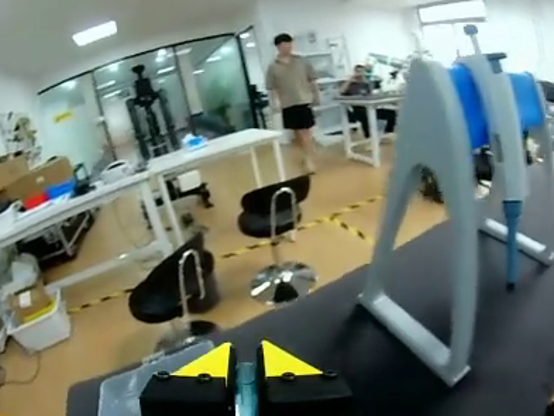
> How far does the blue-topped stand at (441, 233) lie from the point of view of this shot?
Its depth is about 0.46 meters.
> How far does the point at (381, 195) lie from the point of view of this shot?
Its depth is about 2.48 meters.
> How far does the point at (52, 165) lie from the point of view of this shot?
Its depth is about 2.33 meters.
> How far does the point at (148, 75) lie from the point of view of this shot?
Its depth is about 4.84 meters.
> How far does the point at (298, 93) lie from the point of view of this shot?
Its depth is about 3.09 meters.
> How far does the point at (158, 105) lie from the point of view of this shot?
Its depth is about 2.86 meters.
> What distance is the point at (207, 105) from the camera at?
Somewhere near 5.49 meters.
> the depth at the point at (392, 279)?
It's 0.38 meters away.
